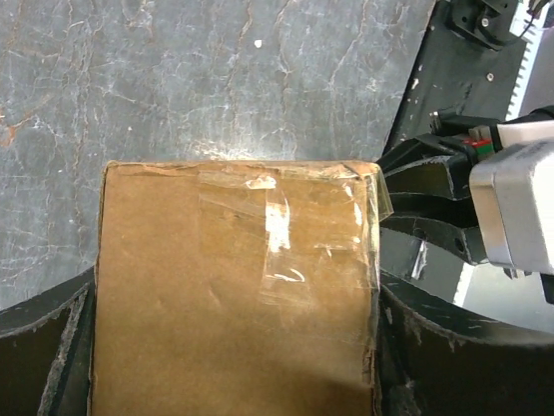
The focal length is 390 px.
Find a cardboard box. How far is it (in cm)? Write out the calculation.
Position in the image: (238, 269)
Edges: (97, 301), (375, 301)
Apparent span = 375 − 97 = 278 px
Physical span ≈ 6.7 cm
Depth = focal length × physical span / apparent span = 390 × 6.7 / 278 = 9.4 cm
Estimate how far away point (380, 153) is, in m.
0.372
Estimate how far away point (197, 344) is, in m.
0.093
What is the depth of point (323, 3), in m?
0.365
